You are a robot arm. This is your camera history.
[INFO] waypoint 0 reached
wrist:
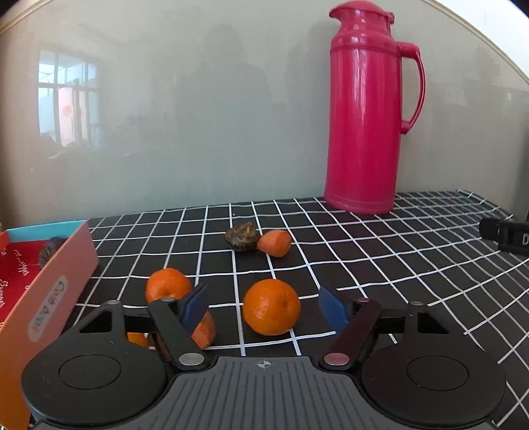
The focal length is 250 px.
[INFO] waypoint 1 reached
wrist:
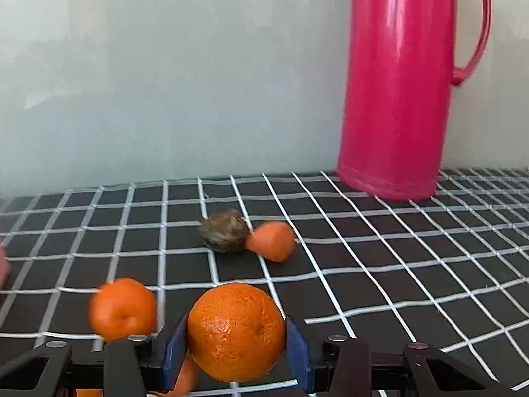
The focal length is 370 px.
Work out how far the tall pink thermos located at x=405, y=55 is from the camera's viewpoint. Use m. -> 0.335 metres
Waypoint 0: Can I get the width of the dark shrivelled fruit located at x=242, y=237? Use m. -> 0.040 metres
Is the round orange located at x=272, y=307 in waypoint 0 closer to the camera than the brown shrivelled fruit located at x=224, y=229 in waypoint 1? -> yep
